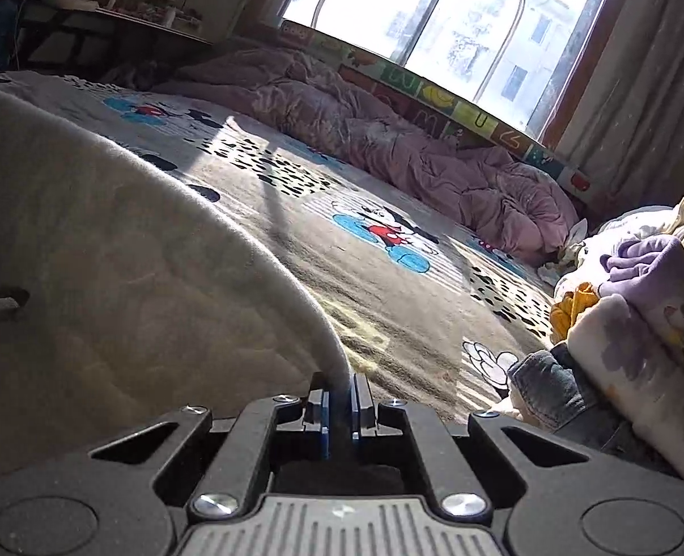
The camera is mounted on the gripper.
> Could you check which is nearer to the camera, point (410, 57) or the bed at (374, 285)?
It looks like the bed at (374, 285) is nearer.
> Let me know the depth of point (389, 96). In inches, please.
Approximately 62.8 inches.
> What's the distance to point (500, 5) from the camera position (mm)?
It's roughly 1431 millimetres from the lens.
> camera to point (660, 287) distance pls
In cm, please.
About 26.1 centimetres from the camera.
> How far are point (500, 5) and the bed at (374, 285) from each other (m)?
Around 1.607 metres, point to point.
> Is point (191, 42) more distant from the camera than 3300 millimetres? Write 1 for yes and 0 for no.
0
